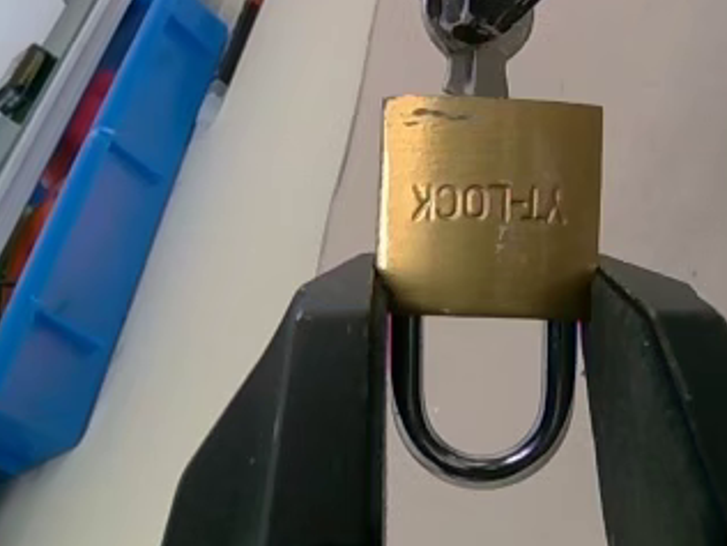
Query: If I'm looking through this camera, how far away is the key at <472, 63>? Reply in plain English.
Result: Depth: 10.0 centimetres.
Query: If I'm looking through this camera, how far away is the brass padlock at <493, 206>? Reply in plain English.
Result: Depth: 10.0 centimetres.
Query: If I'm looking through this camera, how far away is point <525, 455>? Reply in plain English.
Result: Depth: 10.6 centimetres.
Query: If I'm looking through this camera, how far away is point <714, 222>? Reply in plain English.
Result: Depth: 21.7 centimetres.
